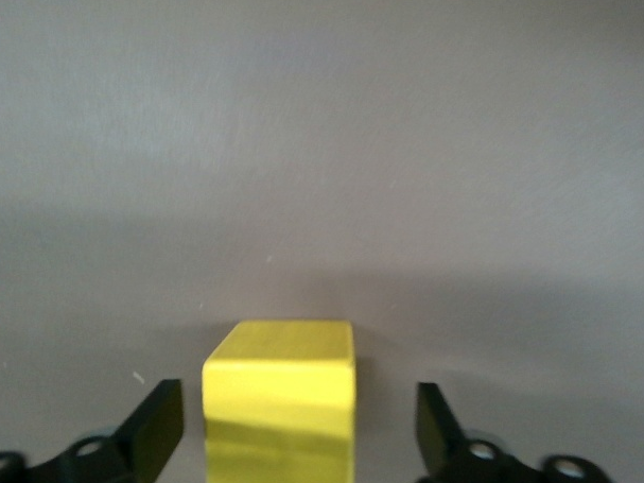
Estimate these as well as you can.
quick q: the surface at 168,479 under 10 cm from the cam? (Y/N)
N

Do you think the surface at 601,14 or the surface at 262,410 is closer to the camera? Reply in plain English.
In the depth comparison of the surface at 601,14 and the surface at 262,410, the closer one is the surface at 262,410.

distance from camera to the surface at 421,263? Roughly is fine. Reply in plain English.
Relative to the camera, the surface at 421,263 sits at a depth of 17 cm.

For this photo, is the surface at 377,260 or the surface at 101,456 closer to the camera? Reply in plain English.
Of the surface at 377,260 and the surface at 101,456, the camera is closer to the surface at 101,456.

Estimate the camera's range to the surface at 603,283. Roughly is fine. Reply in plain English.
The camera sees the surface at 603,283 at a depth of 17 cm.

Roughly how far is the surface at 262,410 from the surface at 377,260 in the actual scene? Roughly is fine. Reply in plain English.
The distance of the surface at 262,410 from the surface at 377,260 is about 8 cm.

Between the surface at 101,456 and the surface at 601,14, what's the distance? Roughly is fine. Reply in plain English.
A string stretched from the surface at 101,456 to the surface at 601,14 would measure 23 cm.

